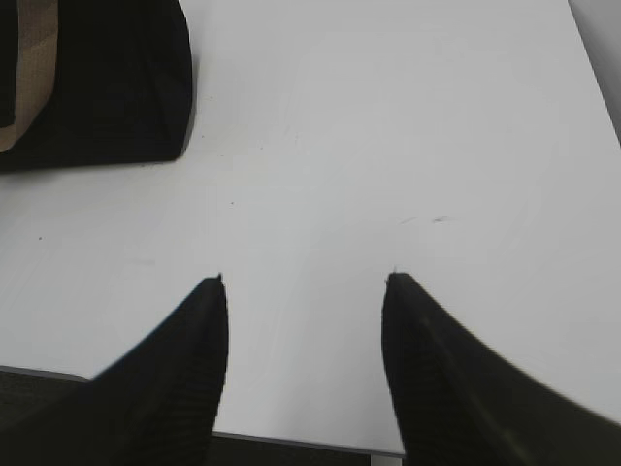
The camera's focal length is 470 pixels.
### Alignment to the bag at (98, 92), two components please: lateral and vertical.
15.4 centimeters to the left, 0.7 centimeters up

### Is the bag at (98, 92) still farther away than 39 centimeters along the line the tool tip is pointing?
no

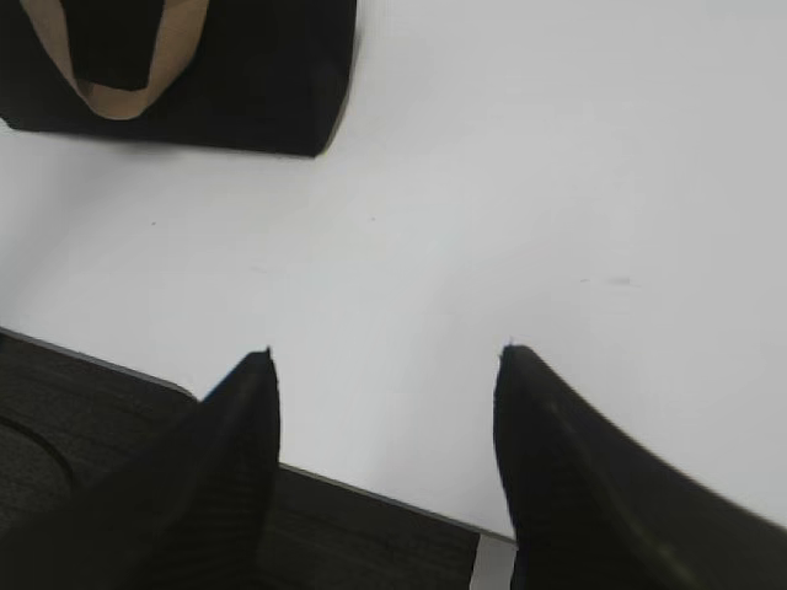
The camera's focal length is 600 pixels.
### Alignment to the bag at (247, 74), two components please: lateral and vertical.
8.7 centimeters to the left, 2.8 centimeters up

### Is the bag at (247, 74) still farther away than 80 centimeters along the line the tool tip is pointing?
no

